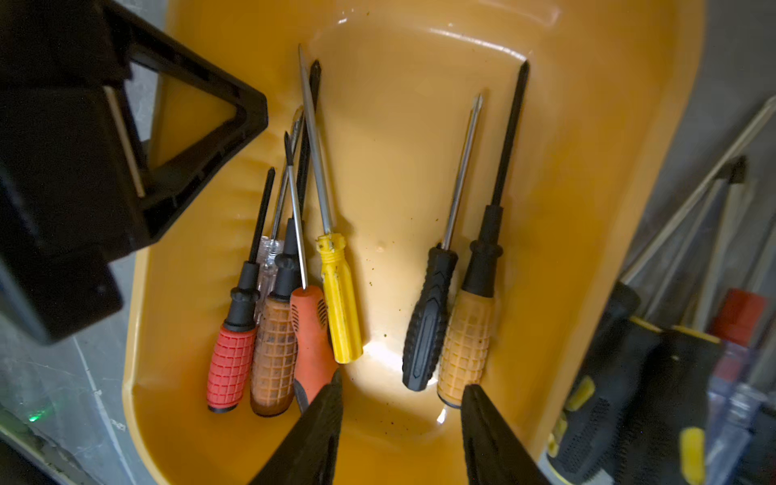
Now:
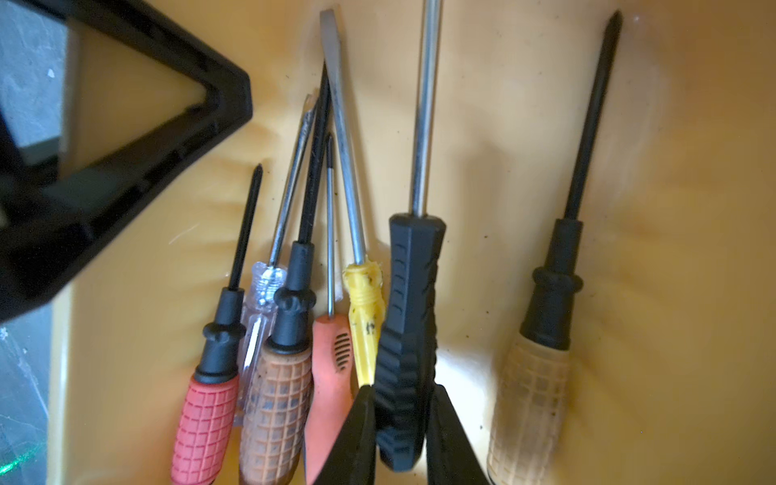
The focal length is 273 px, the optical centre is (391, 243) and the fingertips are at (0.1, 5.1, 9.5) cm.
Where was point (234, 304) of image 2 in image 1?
[253, 274]
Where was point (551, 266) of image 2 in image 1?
[481, 239]
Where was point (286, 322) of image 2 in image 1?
[284, 278]
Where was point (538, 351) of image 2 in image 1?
[472, 298]
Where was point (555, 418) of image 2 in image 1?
[481, 345]
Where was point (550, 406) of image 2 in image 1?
[478, 335]
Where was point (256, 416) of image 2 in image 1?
[262, 348]
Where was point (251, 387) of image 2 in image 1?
[259, 328]
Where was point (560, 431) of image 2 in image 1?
[485, 354]
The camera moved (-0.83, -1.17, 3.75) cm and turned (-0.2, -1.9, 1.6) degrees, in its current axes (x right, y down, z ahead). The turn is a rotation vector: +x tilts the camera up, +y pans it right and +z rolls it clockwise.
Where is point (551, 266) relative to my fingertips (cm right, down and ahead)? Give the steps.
Match in image 1: (481, 239)
Lens distortion: small
With the camera's turn undone = (481, 239) rotated by (0.2, 1.9, -1.6) degrees = (491, 235)
Shift in x = 491 − 551 = -60 px
Pixels from centre = 491 − 391 = 100 px
Depth = (focal length × move right − pixels from centre × move ahead) ÷ shift = (273 × (-0.83) − 100 × 3.75) ÷ (-60) = (-226.59 − 375) ÷ (-60) = -601.59 ÷ (-60) = 10.0 cm
Right of the camera = (x − centre x) × depth ÷ focal length = (551 − 391) × 10.0 ÷ 273 = 5.9 cm
Down from the camera = (y − centre y) × depth ÷ focal length = (266 − 243) × 10.0 ÷ 273 = 0.8 cm
From the fingertips = (right, down, depth) − fingertips = (5.9, 0.8, 10.0) − (0.1, 5.1, 9.5) = (5.8, -4.3, 0.5) cm
Between the fingers? no
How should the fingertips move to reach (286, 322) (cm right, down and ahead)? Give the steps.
Match in image 1: (284, 278)
Lens distortion: small
With the camera's turn undone = (284, 278) rotated by (0.2, 1.9, -1.6) degrees = (295, 279)
Shift in y = 279 − 322 = -43 px
Pixels from centre = 279 − 243 = 36 px
Depth = (focal length × move down − pixels from centre × move ahead) ÷ shift = (273 × (-1.17) − 36 × 3.75) ÷ (-43) = (-319.41 − 135) ÷ (-43) = -454.41 ÷ (-43) = 10.6 cm
Right of the camera ≈ -4.1 cm
Down from the camera ≈ 2.9 cm
From the fingertips = (right, down, depth) − fingertips = (-4.1, 2.9, 10.6) − (0.1, 5.1, 9.5) = (-4.2, -2.2, 1.1) cm
Between the fingers? no
